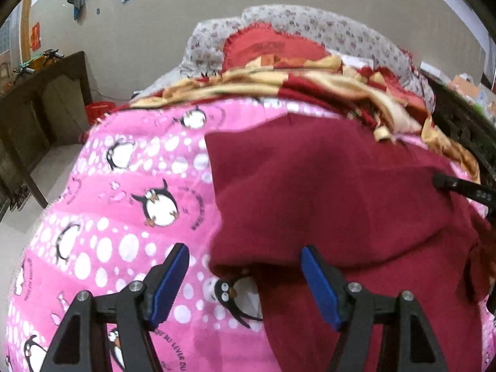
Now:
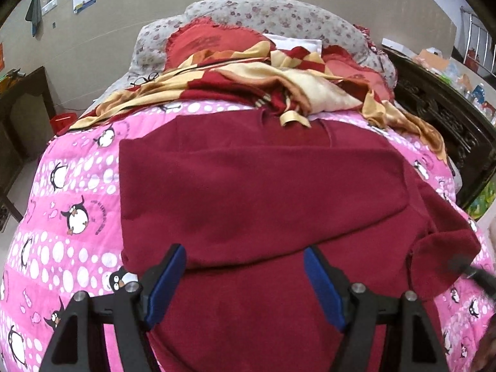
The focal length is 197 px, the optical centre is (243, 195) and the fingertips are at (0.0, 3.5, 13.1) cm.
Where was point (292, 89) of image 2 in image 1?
[380, 107]
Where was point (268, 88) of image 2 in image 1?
[357, 102]
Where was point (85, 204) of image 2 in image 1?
[170, 190]
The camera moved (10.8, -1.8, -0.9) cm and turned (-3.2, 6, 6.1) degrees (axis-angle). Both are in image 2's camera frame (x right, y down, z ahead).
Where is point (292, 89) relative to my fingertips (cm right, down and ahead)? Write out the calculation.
Match in image 1: (380, 107)
Lens distortion: too large to triangulate
Estimated depth ~ 26.0 cm
Right of the camera ~ 7.3 cm
Down from the camera ~ -16.0 cm
Offset = (right, down, depth) - fingertips = (7.3, -16.0, 26.0) - (0.0, 3.5, 13.1) = (7.3, -19.5, 12.9) cm
Between the fingers? no
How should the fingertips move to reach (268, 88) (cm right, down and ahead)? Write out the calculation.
Match in image 1: (357, 102)
Lens distortion: too large to triangulate
Estimated depth ~ 28.9 cm
Right of the camera ~ 4.1 cm
Down from the camera ~ -17.7 cm
Offset = (right, down, depth) - fingertips = (4.1, -17.7, 28.9) - (0.0, 3.5, 13.1) = (4.1, -21.2, 15.8) cm
Between the fingers? no
